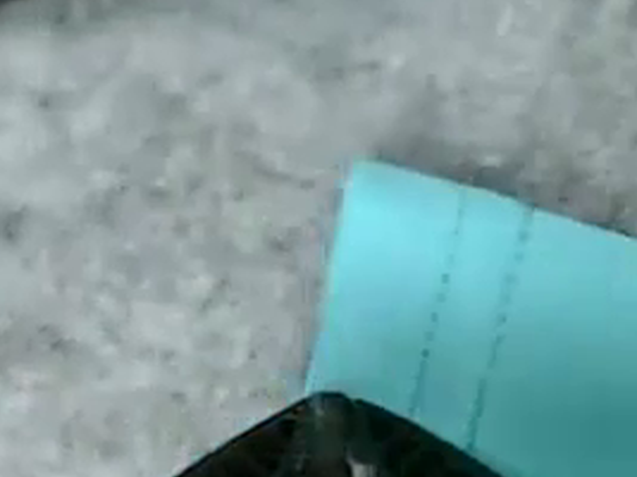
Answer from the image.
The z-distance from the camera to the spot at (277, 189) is 0.12 m.
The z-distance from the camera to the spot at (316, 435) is 0.12 m.
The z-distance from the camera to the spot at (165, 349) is 0.12 m.
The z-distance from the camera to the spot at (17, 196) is 0.12 m.
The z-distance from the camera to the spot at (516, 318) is 0.12 m.
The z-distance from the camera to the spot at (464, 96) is 0.11 m.
